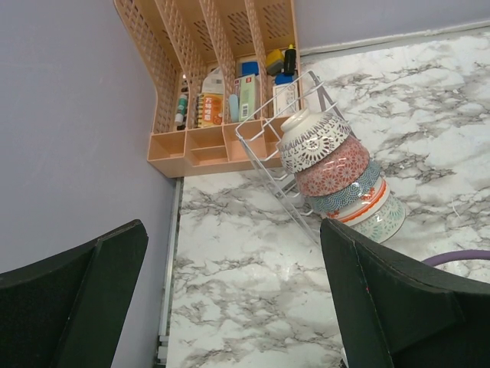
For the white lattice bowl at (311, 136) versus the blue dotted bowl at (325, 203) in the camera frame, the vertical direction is up.
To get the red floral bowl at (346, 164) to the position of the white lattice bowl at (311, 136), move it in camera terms 5 centimetres left, 4 centimetres up and 1 centimetre back.
